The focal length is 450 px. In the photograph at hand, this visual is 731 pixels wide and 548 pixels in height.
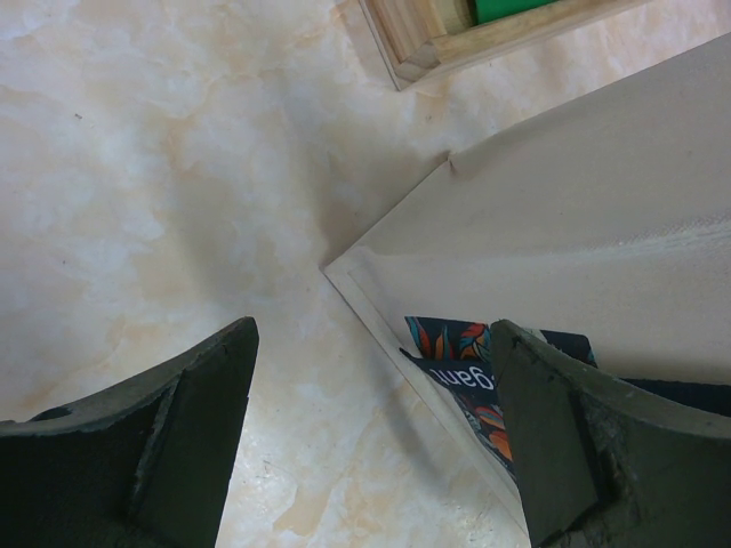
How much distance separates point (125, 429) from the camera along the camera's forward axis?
0.072 metres

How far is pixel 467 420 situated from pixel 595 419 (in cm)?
26.0

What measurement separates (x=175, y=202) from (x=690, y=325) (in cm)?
25.1

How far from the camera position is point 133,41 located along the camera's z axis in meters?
0.250

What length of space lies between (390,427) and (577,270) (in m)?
0.206

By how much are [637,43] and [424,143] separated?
1.059ft

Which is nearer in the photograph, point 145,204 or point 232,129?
point 145,204

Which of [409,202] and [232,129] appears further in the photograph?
[409,202]

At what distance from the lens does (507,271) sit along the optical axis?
0.186m

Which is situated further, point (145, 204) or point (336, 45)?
point (336, 45)

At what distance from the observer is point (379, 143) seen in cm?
32.4

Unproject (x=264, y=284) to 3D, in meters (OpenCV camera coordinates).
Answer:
(-0.067, 0.006, 0.281)

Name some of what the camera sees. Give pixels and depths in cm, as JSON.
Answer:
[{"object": "pale marbled table", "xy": [137, 171], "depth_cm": 24.9}]

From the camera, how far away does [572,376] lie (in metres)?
0.094

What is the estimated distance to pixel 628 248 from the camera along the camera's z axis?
14.1cm

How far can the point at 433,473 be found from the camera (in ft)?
1.105

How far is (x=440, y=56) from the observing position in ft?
0.938

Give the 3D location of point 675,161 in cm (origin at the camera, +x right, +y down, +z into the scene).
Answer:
(10.6, -3.9, 15.3)
